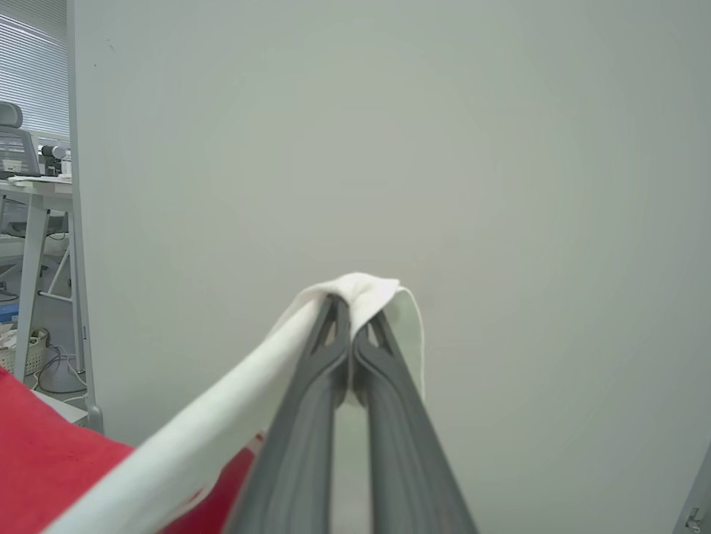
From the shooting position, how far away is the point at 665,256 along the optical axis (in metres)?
0.462

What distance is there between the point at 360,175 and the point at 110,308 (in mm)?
663

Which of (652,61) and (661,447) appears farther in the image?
(661,447)

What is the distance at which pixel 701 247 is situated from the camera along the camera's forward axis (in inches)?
17.63

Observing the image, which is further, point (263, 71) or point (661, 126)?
point (263, 71)

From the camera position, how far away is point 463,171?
52.2 centimetres

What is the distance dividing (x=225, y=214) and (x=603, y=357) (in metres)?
0.635

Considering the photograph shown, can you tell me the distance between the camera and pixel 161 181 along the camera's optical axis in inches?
27.07

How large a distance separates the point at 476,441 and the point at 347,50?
2.087ft

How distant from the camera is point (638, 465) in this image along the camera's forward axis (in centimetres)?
50.9

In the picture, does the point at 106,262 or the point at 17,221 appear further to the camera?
the point at 17,221

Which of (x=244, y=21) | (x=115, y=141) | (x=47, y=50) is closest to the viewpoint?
(x=244, y=21)

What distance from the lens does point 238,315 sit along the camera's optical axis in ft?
2.250

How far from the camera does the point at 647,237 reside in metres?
0.465

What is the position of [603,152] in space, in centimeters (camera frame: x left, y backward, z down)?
(-31.3, -46.5, -14.4)

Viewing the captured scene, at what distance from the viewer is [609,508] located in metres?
0.532

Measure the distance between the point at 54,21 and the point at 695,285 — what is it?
3956mm

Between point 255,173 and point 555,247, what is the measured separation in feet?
1.572

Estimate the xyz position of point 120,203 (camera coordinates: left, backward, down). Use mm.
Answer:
(494, -732, -132)

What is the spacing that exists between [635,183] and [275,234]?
0.520 metres

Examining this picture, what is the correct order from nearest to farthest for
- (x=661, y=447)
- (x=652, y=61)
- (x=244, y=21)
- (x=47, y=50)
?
1. (x=652, y=61)
2. (x=661, y=447)
3. (x=244, y=21)
4. (x=47, y=50)

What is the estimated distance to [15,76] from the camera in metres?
2.462

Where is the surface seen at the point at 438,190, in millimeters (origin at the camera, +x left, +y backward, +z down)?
(-121, -536, -111)
